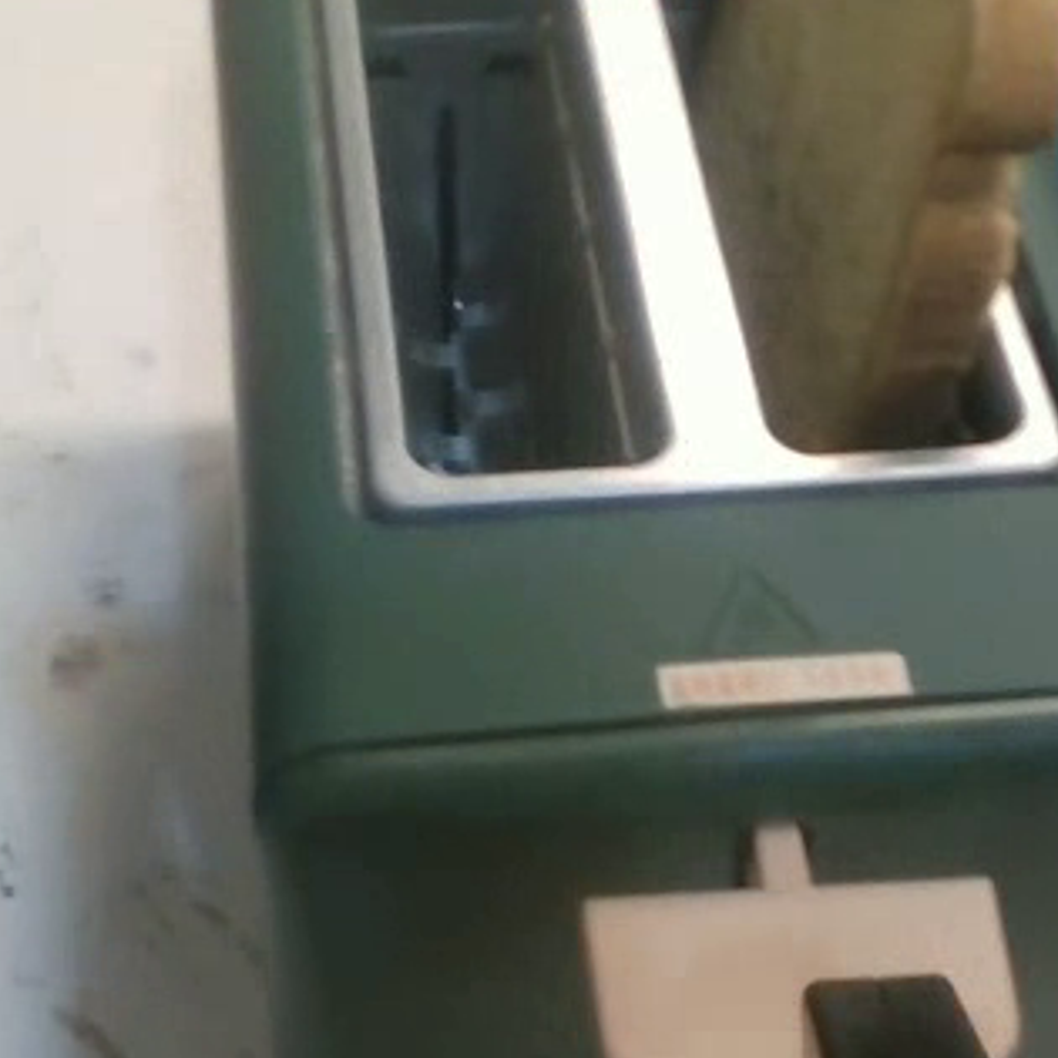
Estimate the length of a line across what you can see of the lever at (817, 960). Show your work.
Real span ≈ 5.0 cm
Endpoints: (593, 998), (1001, 929)
Span in pixels = √((1001 - 593)² + (998 - 929)²) = 414 px
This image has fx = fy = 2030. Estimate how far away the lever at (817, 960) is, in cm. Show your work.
Distance from the camera = focal length × real span / span in pixels = 2030 × 5.0 / 414 = 24.5 cm
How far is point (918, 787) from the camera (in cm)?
24.8
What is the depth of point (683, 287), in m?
0.29
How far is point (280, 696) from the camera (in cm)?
24.6
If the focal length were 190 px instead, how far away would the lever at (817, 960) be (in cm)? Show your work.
Distance from the camera = focal length × real span / span in pixels = 190 × 5.0 / 414 = 2.3 cm
